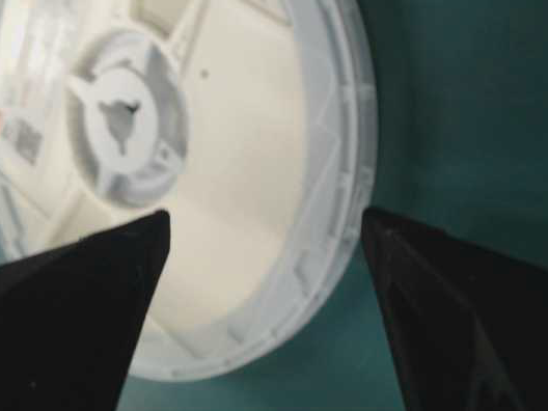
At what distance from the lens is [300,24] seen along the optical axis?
170mm

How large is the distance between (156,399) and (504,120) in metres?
0.16

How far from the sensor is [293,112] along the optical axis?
179mm

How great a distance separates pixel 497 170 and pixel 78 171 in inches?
5.72

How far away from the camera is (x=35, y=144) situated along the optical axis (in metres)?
0.25

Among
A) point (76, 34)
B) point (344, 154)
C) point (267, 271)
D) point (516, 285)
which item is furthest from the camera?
point (76, 34)

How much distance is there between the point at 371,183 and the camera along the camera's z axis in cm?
17.2

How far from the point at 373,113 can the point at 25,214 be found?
0.15 meters

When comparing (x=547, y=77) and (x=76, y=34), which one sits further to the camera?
(x=76, y=34)

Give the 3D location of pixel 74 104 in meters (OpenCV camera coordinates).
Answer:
(-0.070, -0.036, 0.235)

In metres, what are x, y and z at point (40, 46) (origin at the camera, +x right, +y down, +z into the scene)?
(-0.083, -0.057, 0.239)

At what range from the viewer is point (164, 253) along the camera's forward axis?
0.508 feet

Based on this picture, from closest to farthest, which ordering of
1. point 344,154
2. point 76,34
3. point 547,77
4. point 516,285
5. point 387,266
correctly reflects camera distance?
point 516,285, point 387,266, point 547,77, point 344,154, point 76,34

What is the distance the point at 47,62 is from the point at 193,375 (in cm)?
12.1

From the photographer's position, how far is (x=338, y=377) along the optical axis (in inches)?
7.52

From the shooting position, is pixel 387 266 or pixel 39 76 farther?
pixel 39 76

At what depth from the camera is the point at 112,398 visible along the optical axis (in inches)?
4.96

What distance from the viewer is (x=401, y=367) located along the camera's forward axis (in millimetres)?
122

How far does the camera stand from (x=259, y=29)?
18.1 cm

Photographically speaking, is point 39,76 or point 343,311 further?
point 39,76

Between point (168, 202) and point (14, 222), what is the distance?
0.279 ft

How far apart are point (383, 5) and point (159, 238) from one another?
0.256 feet

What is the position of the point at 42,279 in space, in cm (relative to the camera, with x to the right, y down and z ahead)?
(-3.6, 1.2, 10.5)
